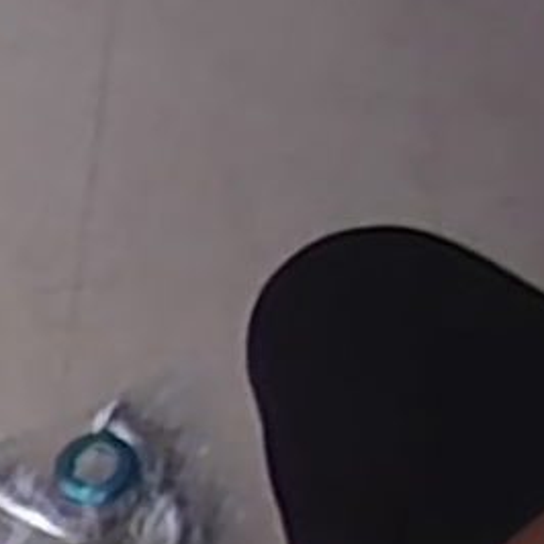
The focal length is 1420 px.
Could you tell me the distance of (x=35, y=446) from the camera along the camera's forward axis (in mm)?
1077

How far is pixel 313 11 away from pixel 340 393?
0.814 metres

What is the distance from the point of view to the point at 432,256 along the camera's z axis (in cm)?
68.8

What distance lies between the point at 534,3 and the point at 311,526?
903 mm

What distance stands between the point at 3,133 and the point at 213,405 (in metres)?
0.349

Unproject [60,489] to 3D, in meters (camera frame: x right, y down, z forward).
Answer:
(-0.155, 0.159, 1.049)

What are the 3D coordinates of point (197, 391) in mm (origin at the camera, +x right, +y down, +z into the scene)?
(-59, 94, 1125)

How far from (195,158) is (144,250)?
11.7 centimetres

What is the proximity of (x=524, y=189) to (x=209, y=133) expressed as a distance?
29.4cm

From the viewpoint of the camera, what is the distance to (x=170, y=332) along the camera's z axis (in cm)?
117.7

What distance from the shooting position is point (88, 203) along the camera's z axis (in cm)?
122.6

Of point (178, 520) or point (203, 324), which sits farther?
point (203, 324)

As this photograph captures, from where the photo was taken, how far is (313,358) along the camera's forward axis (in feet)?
2.222

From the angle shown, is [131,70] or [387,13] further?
[387,13]

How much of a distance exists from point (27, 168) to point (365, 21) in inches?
15.56

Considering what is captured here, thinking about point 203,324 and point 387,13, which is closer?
point 203,324

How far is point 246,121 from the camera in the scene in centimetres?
132.0

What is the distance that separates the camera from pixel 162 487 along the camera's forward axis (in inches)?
40.83

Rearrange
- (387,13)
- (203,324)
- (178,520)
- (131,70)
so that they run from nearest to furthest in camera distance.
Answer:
(178,520), (203,324), (131,70), (387,13)

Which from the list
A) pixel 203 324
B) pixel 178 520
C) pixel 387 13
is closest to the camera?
pixel 178 520

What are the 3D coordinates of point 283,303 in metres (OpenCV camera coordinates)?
(0.005, 0.015, 0.687)

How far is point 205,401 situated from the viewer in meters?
1.119

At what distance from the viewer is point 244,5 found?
4.615ft
